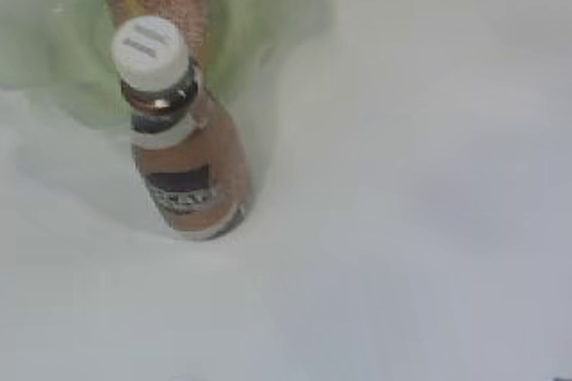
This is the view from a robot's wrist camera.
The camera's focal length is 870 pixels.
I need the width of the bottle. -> Approx. 4.9 cm
